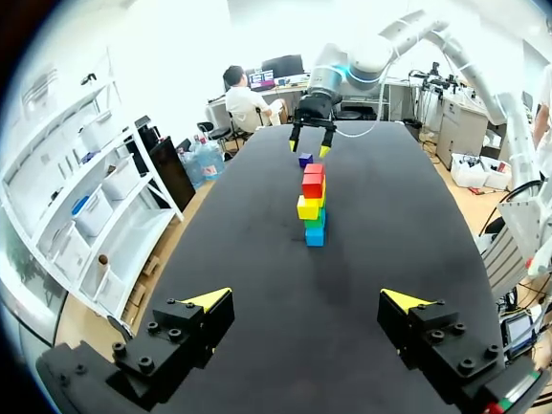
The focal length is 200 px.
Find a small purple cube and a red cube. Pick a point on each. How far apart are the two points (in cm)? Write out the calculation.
Small purple cube: at (302, 157), depth ~ 56.2 cm
Red cube: at (313, 181), depth ~ 32.6 cm
Difference in the image plane ~ 11.8 cm
Depth difference = 56.2 - 32.6 = 23.6 cm
Total distance = sqrt(difference in the image plane**2 + depth difference**2) = sqrt(11.8**2 + 23.6**2) = 26.4 cm
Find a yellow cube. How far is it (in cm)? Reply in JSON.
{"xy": [307, 207], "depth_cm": 32.7}
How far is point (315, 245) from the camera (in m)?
0.373
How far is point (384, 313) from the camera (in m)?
0.098
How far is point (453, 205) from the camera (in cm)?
39.9
